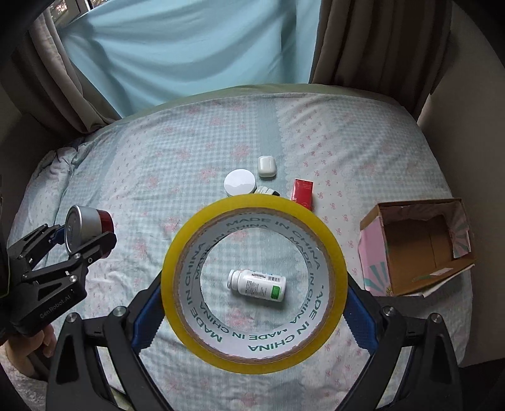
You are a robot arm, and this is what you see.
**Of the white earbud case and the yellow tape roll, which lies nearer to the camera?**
yellow tape roll

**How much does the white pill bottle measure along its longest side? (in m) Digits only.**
0.106

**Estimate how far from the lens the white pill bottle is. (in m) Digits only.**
0.333

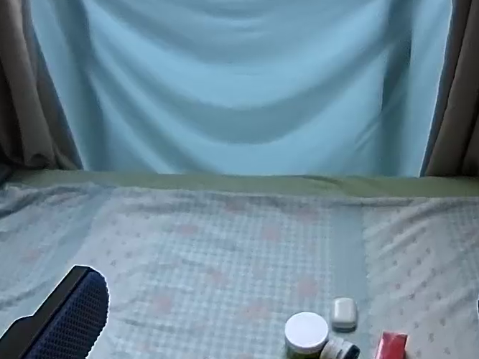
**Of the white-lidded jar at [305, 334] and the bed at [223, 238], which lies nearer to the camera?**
white-lidded jar

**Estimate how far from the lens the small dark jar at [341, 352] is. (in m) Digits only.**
0.609

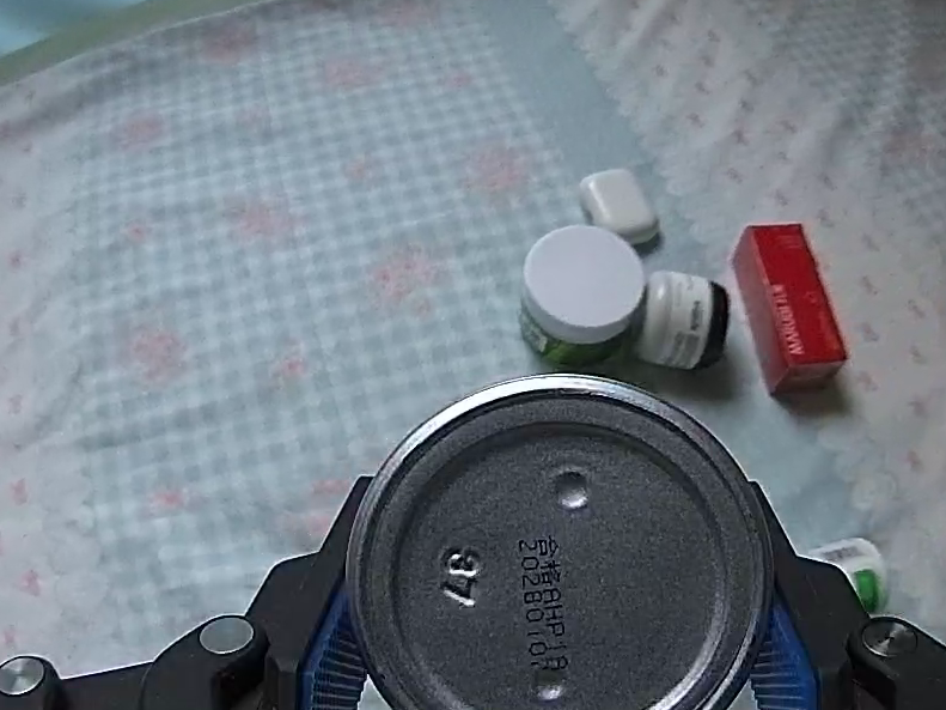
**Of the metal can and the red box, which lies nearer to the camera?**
metal can

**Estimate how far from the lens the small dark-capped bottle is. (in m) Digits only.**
0.416

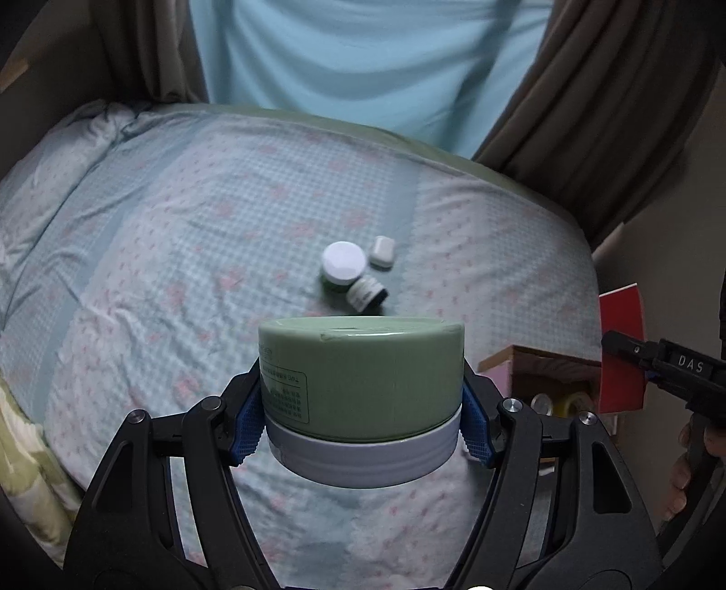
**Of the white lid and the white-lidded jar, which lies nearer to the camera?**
white lid

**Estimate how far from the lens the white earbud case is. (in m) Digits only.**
0.494

